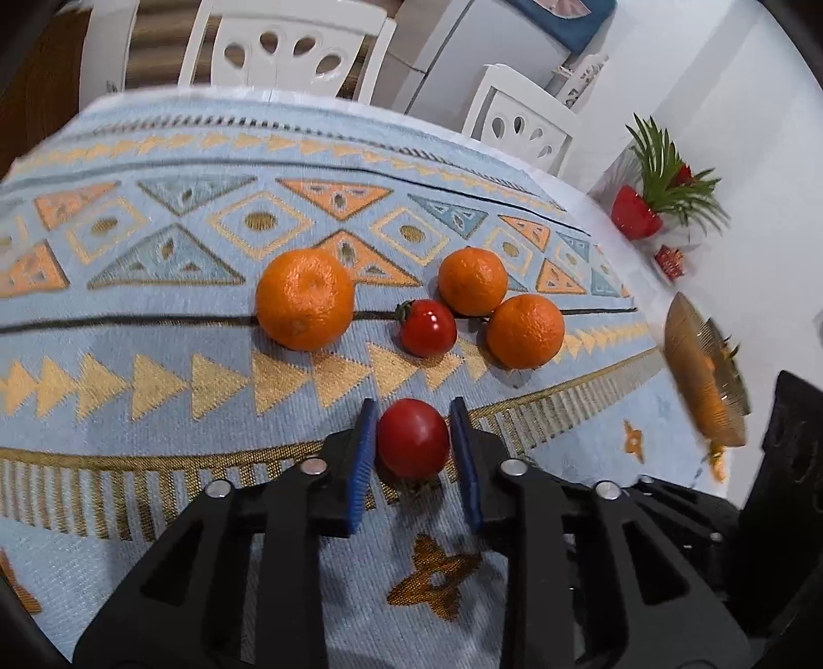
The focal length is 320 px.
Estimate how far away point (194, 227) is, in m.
0.14
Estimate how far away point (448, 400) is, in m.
0.15
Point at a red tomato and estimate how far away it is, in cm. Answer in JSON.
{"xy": [412, 438], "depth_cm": 10.9}
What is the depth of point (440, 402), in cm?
14.9
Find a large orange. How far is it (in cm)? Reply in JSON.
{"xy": [305, 298], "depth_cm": 11.3}
